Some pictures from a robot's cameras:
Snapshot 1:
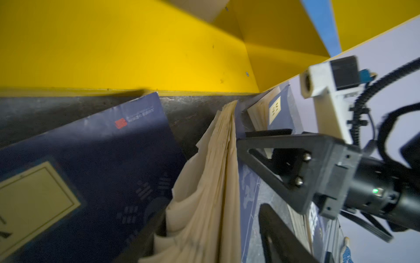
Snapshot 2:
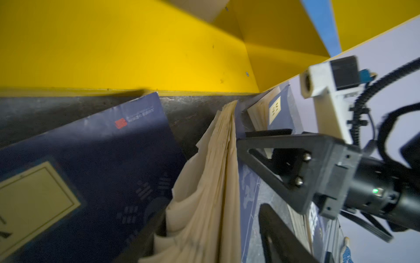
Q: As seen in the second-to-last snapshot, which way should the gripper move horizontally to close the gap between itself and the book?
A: left
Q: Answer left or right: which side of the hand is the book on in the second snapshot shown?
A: left
